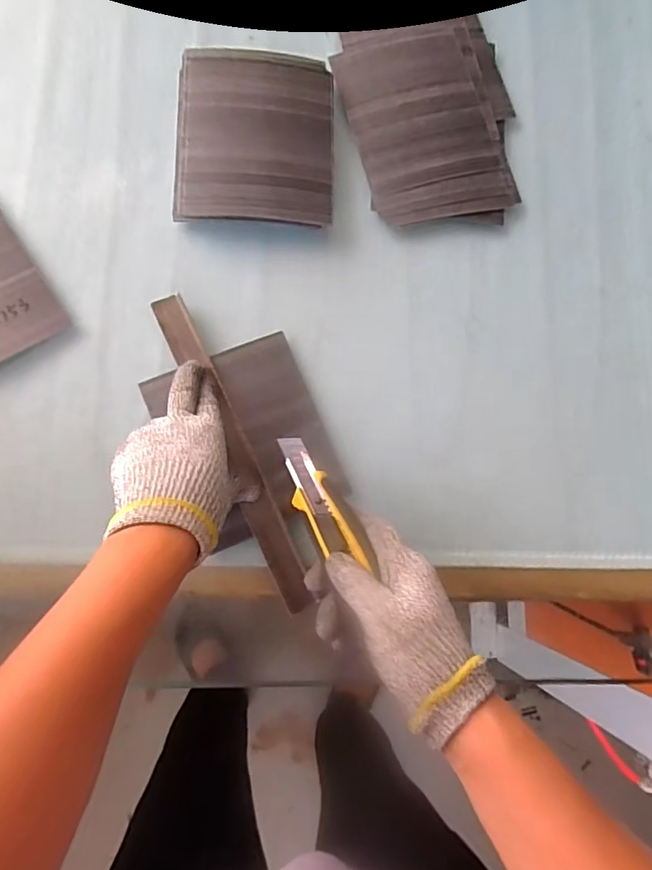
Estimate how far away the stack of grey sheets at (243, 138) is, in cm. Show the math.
Edges: (253, 49), (253, 220)
Actual span ≈ 15.8 cm
Span in the image = 220 - 49 = 171 px
Focal length ≈ 530 px
Depth = focal length * actual span / span in the image = 530 * 15.8 / 171 = 49.0 cm
